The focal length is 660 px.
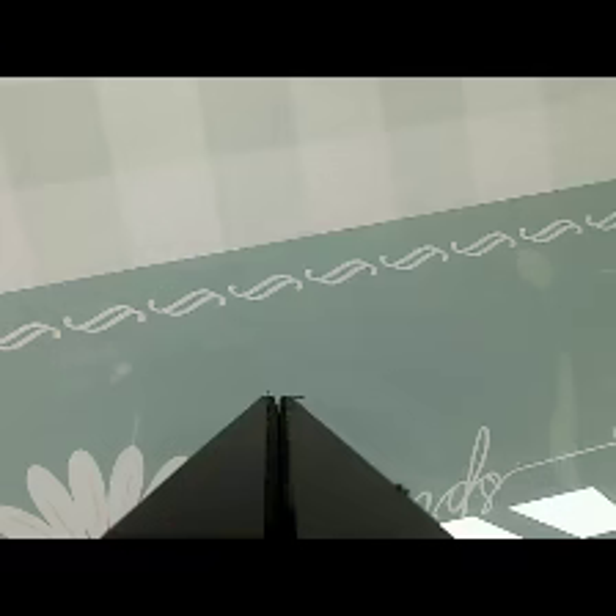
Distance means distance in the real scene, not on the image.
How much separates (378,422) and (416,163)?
122 millimetres

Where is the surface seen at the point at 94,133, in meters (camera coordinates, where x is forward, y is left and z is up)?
(0.266, 0.077, 0.075)

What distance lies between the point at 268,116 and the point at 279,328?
92 mm

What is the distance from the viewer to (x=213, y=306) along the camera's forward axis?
11.40 inches

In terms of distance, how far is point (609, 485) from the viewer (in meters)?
0.35

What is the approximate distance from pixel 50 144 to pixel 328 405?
164 millimetres

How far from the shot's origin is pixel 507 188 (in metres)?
0.31

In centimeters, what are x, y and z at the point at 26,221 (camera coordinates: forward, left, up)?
(26.6, 10.5, 3.9)

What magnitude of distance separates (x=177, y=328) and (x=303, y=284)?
59 millimetres

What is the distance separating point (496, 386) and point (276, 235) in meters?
0.13

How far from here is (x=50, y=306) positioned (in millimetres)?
274

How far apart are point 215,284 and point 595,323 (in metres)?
0.19

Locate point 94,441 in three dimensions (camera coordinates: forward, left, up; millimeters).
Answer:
(286, 83, -53)

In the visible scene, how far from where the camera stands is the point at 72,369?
280 millimetres

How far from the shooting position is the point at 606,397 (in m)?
0.34

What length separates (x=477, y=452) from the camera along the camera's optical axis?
32.9 centimetres

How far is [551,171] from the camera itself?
1.037 ft

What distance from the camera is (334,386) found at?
30.7 centimetres
